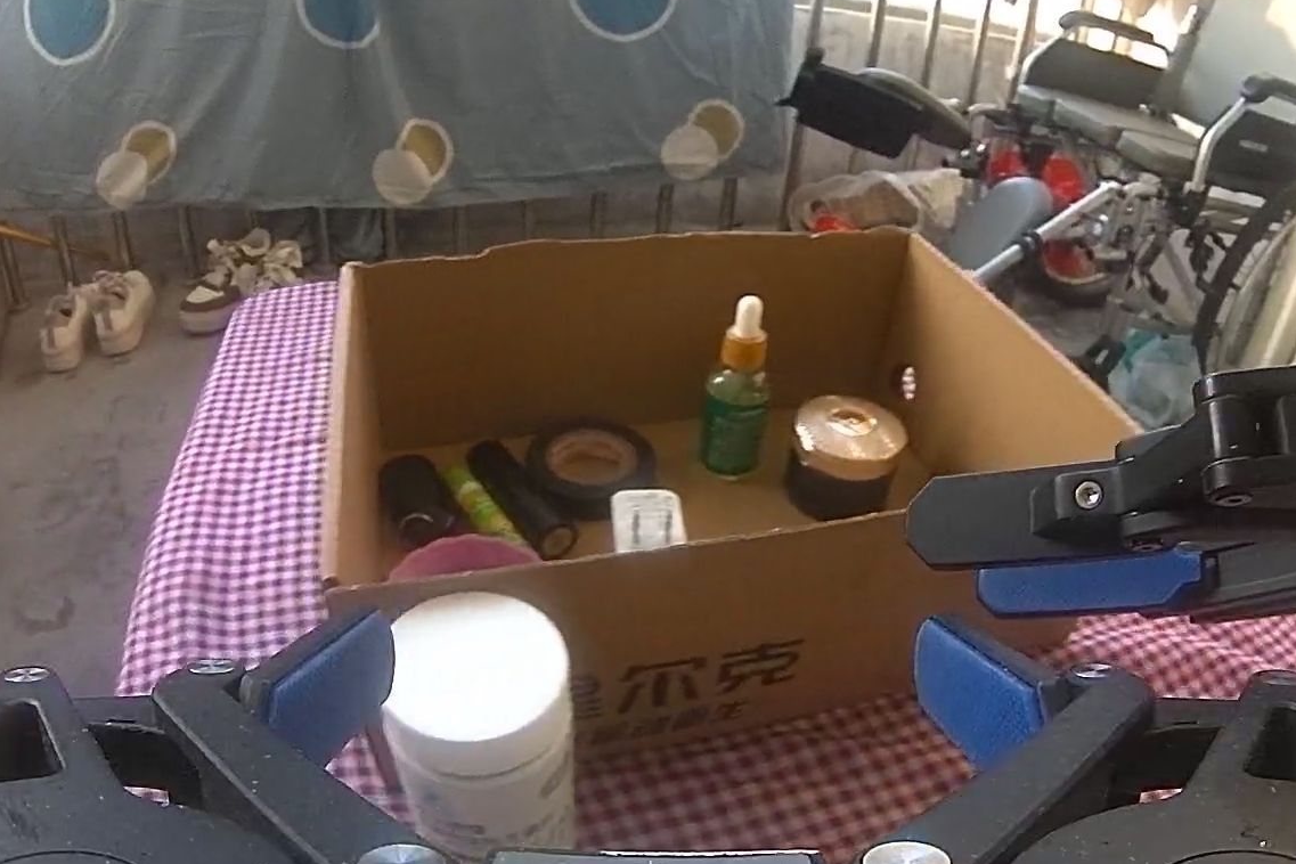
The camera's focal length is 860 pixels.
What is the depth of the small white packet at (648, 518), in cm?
34.2
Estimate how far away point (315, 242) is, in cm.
155.1
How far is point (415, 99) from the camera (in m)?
1.430
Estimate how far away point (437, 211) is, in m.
1.614
